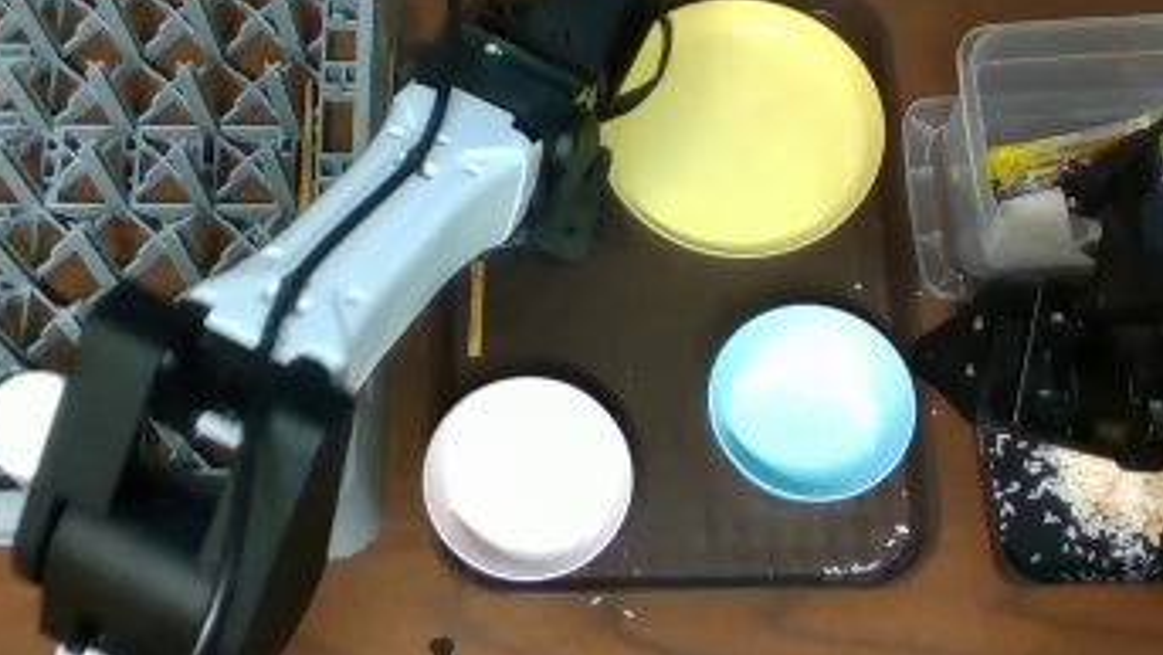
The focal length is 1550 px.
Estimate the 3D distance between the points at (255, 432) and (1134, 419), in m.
0.357
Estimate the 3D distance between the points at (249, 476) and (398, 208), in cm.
13.0
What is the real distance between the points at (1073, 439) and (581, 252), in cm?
28.2
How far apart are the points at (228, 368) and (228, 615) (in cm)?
8.1
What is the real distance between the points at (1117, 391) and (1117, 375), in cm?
0.7
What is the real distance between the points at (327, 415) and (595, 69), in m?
0.277
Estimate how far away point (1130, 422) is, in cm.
62.7
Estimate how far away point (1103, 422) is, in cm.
64.1
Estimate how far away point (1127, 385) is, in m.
0.621
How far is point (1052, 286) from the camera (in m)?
0.645
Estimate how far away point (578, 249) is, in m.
0.831
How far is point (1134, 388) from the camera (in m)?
0.618
